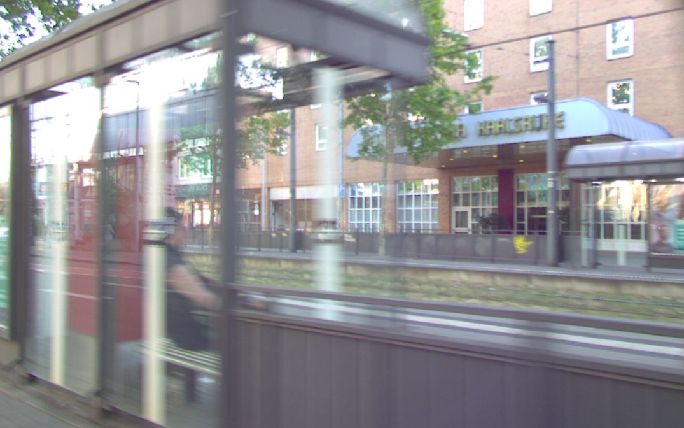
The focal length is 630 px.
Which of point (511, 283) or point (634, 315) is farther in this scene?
point (511, 283)

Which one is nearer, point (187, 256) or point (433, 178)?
point (187, 256)

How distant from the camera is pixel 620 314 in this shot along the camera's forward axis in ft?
33.9

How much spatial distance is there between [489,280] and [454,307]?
3995mm

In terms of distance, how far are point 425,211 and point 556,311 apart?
1002 inches

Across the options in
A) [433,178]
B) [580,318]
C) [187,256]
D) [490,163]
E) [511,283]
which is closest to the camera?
[187,256]

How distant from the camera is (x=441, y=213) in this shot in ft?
114

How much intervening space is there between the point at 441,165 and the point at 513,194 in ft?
15.6

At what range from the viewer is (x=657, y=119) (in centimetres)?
2683

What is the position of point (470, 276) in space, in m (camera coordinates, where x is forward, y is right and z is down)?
(15.67, 3.22, 1.52)

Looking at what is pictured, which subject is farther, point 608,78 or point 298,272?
point 608,78

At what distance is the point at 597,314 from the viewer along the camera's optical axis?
410 inches

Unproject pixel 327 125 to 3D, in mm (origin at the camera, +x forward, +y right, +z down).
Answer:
(3858, -85, -523)

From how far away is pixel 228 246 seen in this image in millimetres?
3276

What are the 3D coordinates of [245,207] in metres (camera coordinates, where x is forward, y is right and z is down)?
(3.37, -0.50, -0.03)

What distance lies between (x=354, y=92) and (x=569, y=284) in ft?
33.7

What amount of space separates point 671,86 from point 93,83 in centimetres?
2755

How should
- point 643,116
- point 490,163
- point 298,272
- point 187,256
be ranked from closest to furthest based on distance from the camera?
1. point 187,256
2. point 298,272
3. point 643,116
4. point 490,163

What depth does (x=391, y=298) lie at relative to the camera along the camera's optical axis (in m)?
13.1

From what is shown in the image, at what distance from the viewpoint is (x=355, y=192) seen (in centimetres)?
3944

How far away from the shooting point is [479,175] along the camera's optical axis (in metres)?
33.1

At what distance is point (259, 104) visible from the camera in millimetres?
6005

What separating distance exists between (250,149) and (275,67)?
88.4 inches
